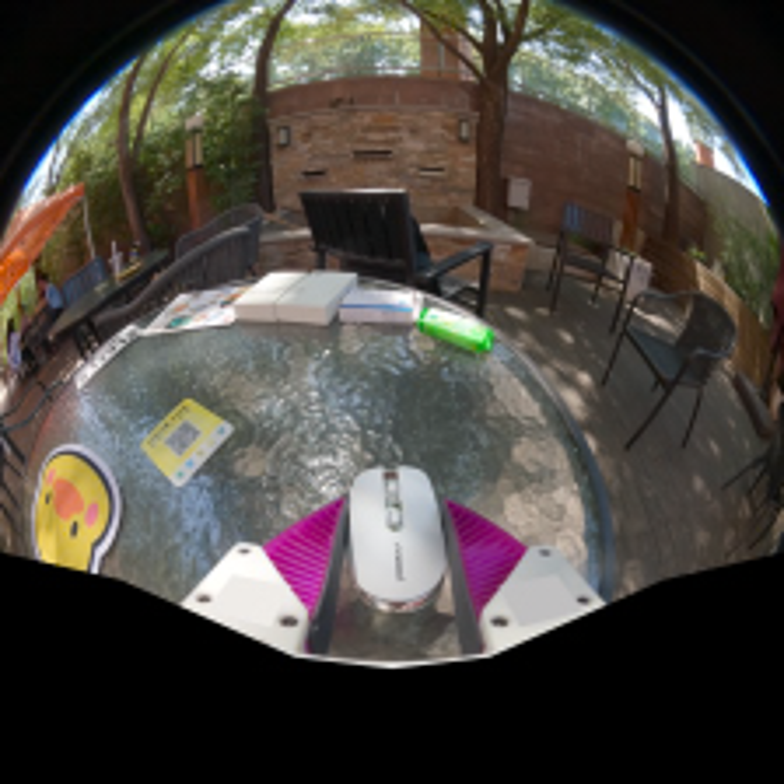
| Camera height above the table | 8 in |
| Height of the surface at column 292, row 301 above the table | 1 in |
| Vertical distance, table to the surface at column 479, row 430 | 0 in |
